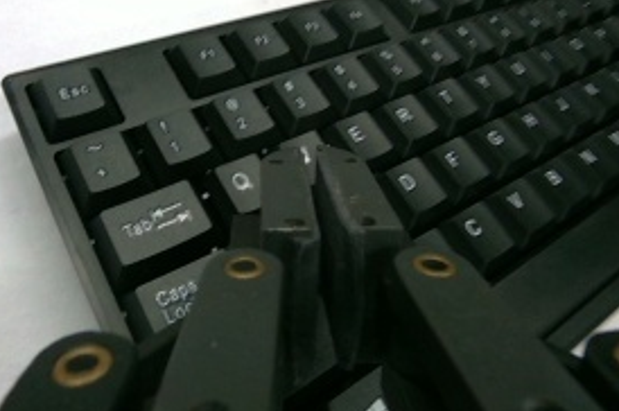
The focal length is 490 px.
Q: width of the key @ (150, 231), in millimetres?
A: 25
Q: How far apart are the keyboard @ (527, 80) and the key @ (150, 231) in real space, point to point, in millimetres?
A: 137
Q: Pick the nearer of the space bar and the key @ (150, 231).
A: key
